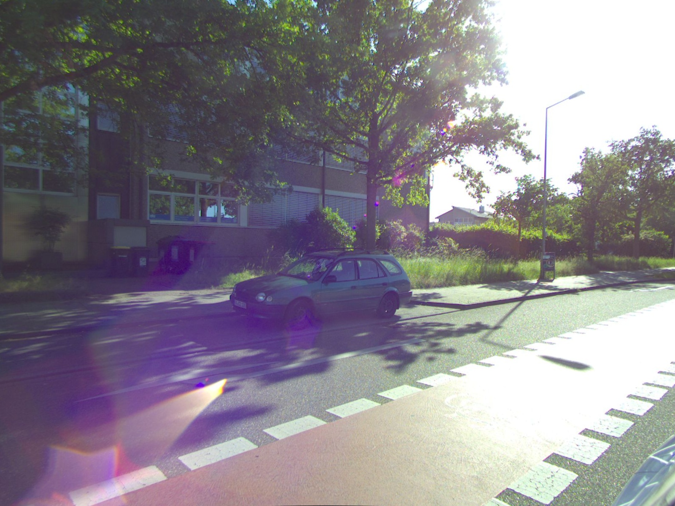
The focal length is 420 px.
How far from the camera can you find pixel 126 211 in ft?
60.4

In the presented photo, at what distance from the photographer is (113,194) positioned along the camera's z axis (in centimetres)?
1827

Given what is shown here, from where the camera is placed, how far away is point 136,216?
18236mm

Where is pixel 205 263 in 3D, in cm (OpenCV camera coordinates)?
(-433, 33, 1362)

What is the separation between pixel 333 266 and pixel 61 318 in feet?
17.6

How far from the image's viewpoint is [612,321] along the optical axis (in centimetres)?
913

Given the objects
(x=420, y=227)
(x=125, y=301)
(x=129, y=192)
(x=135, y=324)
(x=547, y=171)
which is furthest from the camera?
(x=420, y=227)

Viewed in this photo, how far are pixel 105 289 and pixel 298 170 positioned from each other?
14873 millimetres

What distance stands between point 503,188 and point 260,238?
14.3 metres

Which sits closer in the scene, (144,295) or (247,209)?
(144,295)

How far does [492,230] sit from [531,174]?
5.03 metres

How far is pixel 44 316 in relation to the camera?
7.44 metres

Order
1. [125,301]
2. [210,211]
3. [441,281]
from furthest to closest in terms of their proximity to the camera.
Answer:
1. [210,211]
2. [441,281]
3. [125,301]

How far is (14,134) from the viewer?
15334 mm

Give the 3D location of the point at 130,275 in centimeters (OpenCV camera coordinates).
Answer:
(-738, 76, 1479)

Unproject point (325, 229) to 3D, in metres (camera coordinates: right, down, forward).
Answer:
(-0.54, -0.98, 18.23)

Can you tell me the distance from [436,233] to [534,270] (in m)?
10.7

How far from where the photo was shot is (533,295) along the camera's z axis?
1376 centimetres

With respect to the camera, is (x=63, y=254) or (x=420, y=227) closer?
(x=63, y=254)

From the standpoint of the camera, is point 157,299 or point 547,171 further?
point 547,171

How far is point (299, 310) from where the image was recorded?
7.71 meters

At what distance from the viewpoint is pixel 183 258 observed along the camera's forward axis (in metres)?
16.2

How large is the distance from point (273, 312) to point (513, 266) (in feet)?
58.8
